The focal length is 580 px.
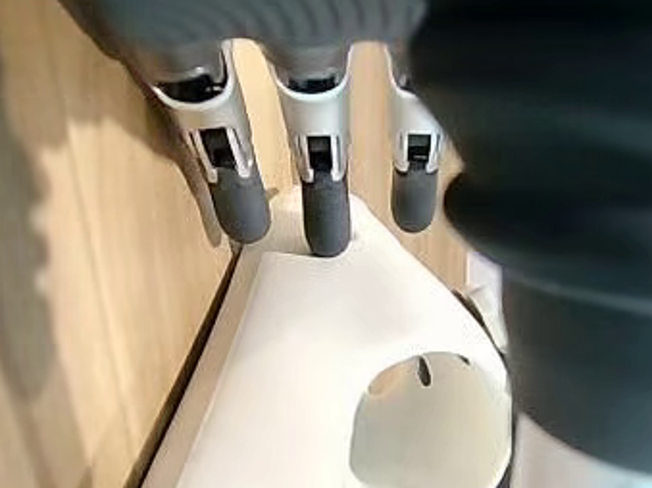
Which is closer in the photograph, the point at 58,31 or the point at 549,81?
the point at 549,81

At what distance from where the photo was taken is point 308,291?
0.143m

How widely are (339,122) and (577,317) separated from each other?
88mm

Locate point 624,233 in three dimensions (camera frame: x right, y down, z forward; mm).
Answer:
(22, -1, 42)

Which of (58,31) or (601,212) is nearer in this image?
(601,212)

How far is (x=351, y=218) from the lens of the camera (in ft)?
0.523

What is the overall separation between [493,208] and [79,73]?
4.7 cm

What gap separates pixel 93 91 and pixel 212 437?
6.0cm

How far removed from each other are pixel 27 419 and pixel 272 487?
4.8 centimetres

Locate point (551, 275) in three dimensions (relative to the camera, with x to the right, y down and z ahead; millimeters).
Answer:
(18, 3, 46)

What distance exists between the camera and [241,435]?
102mm

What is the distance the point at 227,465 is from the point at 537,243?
70 mm

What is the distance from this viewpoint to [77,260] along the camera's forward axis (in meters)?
0.066

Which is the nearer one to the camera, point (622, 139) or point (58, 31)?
point (622, 139)

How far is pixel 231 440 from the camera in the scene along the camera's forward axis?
0.330ft

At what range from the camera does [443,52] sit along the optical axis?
50 millimetres

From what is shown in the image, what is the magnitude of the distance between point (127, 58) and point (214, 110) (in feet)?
0.107

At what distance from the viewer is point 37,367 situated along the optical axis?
0.058 m

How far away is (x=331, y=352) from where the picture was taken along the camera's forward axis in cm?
12.7

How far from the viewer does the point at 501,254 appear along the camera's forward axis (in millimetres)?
50

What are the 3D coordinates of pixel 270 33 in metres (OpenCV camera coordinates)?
(-0.006, -0.024, 0.072)
